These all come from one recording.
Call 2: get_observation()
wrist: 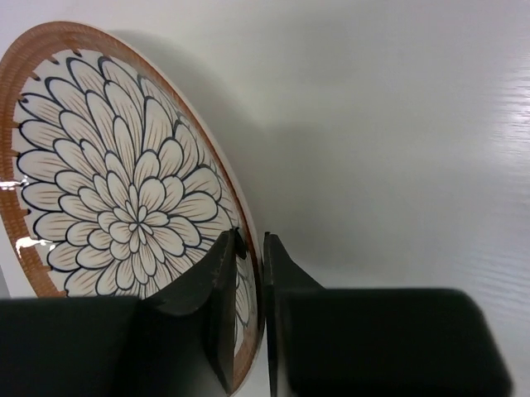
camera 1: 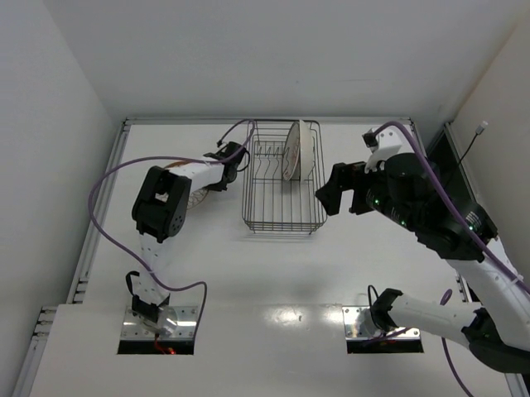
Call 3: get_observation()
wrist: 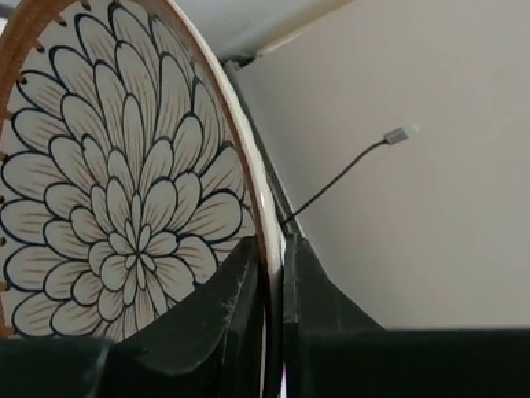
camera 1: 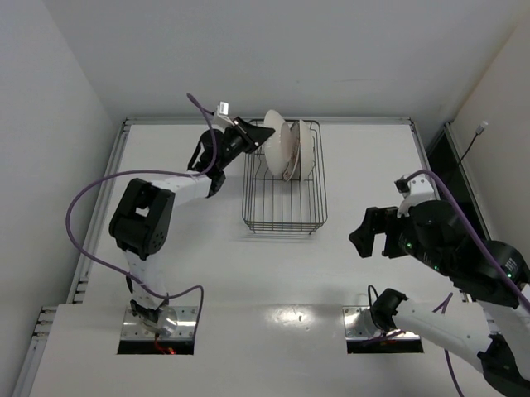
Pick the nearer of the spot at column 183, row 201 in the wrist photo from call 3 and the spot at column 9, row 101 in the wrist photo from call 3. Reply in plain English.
The spot at column 183, row 201 in the wrist photo from call 3, I think.
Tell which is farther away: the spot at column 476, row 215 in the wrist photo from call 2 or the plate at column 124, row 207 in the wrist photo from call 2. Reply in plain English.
I'd go with the plate at column 124, row 207 in the wrist photo from call 2.
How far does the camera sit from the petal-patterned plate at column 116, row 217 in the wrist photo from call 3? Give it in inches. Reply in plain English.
Close to 7.9 in.
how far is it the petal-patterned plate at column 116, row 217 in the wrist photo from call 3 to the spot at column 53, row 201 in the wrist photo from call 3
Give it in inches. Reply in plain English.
My estimate is 1.5 in.
